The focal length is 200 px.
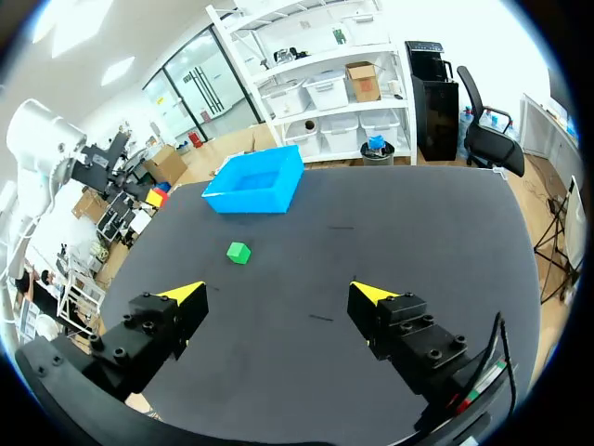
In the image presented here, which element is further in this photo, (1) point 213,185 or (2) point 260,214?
(1) point 213,185

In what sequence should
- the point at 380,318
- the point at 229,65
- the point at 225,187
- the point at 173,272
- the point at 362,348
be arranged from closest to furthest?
the point at 380,318, the point at 362,348, the point at 173,272, the point at 225,187, the point at 229,65

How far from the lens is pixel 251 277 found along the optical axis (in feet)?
1.116

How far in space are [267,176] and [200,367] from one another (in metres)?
0.492

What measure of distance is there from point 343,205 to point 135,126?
5247 millimetres

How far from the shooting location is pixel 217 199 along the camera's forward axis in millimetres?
458

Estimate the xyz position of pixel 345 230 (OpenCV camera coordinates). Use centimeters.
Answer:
(10.4, 2.4, 33.2)

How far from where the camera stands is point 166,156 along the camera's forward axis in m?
2.865

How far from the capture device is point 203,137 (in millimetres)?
3817

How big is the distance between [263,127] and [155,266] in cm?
298.3

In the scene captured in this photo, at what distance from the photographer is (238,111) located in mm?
3280

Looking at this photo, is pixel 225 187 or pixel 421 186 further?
pixel 225 187

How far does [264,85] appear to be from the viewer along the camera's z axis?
157.9 cm

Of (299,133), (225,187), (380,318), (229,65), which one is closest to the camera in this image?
(380,318)

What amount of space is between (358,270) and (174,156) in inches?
141.86

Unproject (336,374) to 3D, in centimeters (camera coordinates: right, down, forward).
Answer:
(6.4, 19.9, 18.3)

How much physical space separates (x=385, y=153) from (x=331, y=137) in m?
0.440

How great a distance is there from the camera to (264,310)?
0.938ft

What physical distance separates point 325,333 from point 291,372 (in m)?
0.073

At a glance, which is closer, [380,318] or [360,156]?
[380,318]

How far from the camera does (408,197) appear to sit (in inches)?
12.59

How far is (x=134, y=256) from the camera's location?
0.567 metres

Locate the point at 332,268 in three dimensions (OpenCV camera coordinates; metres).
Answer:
(0.073, 0.079, 0.294)
